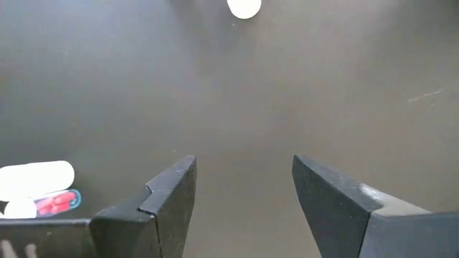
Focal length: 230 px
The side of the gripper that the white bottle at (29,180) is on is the left.
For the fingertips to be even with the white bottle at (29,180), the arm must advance 9 cm.
